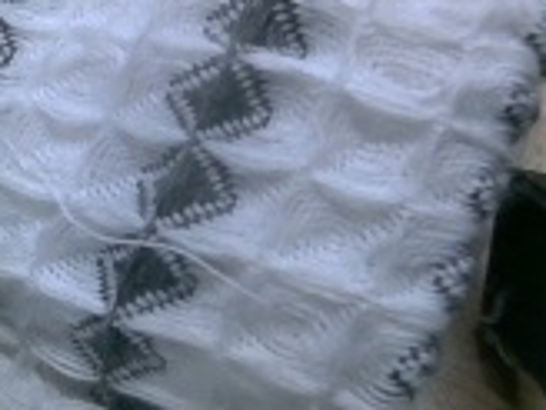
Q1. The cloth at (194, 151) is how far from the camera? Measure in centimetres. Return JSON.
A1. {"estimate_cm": 8.4}

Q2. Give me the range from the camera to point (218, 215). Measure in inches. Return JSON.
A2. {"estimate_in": 3.3}

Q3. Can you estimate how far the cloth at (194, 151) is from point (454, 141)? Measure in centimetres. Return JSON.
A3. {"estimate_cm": 2.9}

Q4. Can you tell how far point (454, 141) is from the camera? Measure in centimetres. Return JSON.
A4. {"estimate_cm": 8.3}

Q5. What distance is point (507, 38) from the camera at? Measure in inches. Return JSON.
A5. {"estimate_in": 3.3}

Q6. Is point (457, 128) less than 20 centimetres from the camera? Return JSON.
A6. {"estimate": true}

